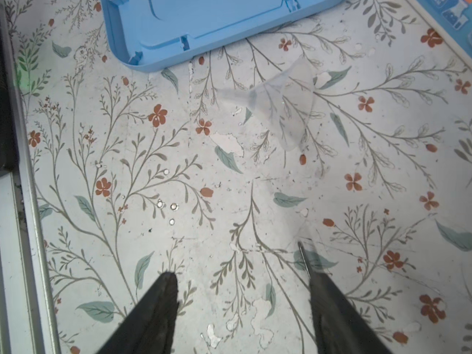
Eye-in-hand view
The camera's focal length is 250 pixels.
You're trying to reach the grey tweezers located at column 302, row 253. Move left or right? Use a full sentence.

To line up with the grey tweezers located at column 302, row 253, the gripper must shift right.

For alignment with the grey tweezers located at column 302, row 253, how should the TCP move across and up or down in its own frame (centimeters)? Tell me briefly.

You'd move 4.5 cm to the right and 6.0 cm down.

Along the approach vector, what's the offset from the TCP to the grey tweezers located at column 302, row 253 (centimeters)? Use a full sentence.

The axial distance from the jaws to the grey tweezers located at column 302, row 253 is 6.8 cm.

